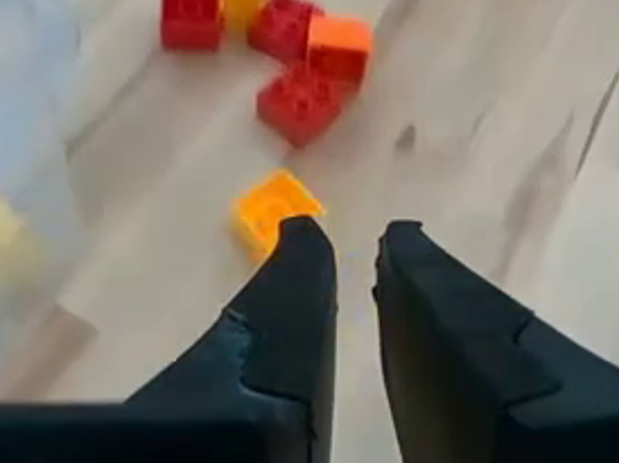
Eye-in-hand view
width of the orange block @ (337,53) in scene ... 3.2 centimetres.
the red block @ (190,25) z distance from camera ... 38.9 centimetres.
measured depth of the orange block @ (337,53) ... 37.5 centimetres.
